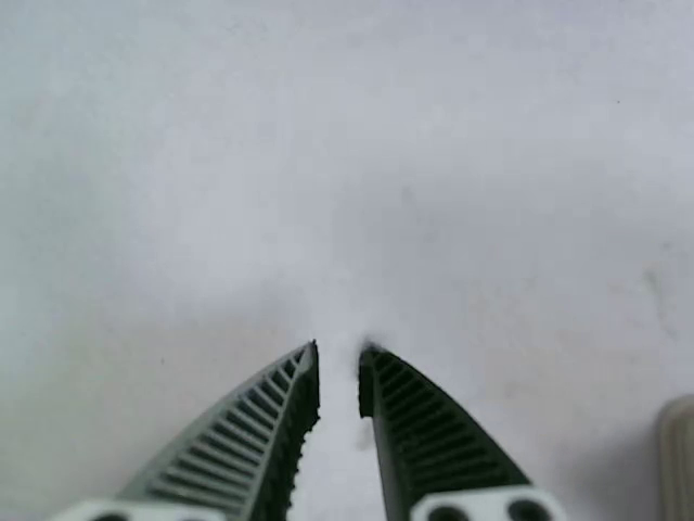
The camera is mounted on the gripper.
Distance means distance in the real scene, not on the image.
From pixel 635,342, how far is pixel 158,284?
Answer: 0.165 meters
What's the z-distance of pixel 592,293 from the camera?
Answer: 0.175 meters
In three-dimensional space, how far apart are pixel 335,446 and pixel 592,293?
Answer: 0.104 meters
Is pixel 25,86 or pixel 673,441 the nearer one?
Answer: pixel 673,441
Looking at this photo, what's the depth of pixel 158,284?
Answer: 0.168 meters
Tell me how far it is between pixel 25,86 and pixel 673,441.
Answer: 0.264 meters
